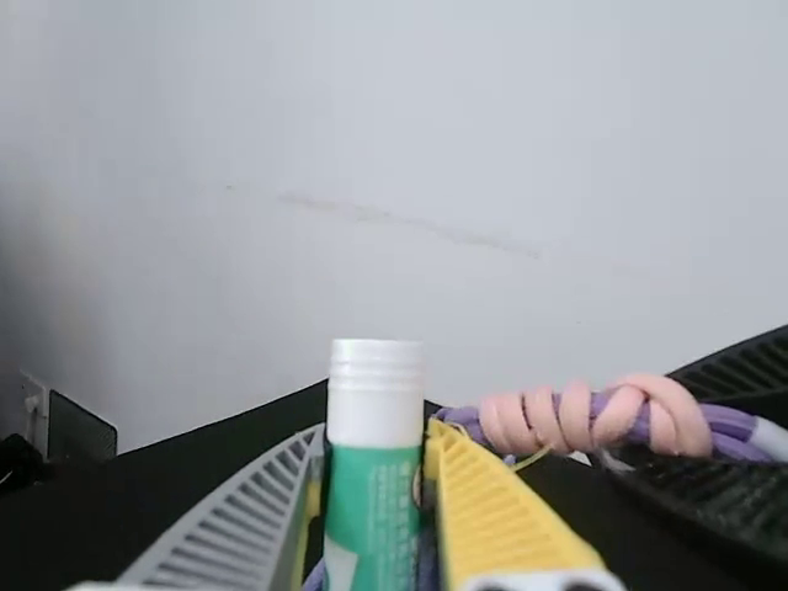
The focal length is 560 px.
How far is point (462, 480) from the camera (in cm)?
9.5
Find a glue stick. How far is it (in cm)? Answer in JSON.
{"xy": [373, 493], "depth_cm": 10.7}
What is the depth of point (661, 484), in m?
0.11
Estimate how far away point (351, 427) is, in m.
0.11
